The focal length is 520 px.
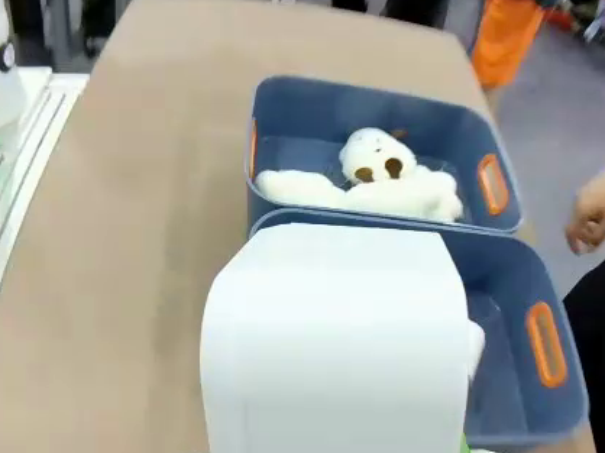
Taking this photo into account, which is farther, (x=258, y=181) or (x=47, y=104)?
(x=47, y=104)

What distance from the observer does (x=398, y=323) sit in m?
0.086

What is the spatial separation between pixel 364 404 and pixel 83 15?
98.99 inches

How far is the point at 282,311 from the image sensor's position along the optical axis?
0.290ft

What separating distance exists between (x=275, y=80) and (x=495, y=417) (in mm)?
421

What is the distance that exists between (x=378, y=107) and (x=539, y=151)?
179.3cm

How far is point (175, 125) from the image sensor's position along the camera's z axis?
64.4 cm

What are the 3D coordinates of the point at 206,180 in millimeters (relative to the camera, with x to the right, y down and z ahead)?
(-109, -53, 589)

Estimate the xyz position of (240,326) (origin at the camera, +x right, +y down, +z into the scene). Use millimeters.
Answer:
(-11, 17, 88)

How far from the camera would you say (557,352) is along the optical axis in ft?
1.359

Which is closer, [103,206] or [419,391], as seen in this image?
[419,391]

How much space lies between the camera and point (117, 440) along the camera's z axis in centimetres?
38.5

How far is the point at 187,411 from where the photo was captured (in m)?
0.411

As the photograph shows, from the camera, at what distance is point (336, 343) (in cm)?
8.6

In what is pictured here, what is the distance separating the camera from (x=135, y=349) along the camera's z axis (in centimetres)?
44.1

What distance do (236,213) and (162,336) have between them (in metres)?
0.165

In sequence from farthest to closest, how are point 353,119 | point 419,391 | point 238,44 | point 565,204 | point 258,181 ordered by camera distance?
point 565,204
point 238,44
point 353,119
point 258,181
point 419,391

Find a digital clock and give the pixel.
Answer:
[335, 403]
